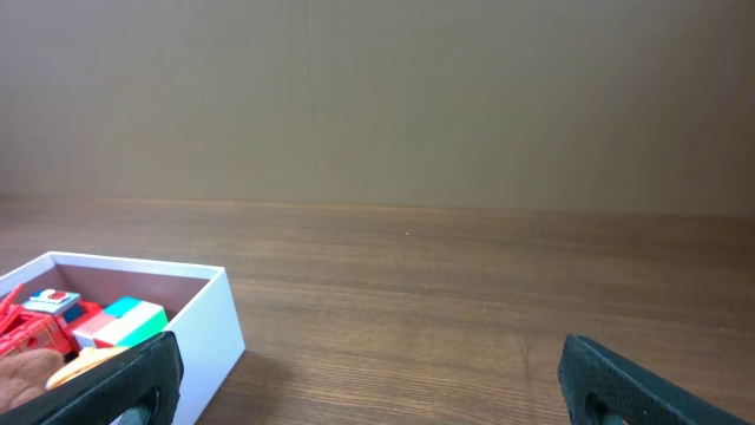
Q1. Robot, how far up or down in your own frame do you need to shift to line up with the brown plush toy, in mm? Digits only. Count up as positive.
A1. -123

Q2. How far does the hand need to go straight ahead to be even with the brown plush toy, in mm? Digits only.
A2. 109

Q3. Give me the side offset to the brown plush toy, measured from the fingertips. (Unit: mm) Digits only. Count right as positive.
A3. -225

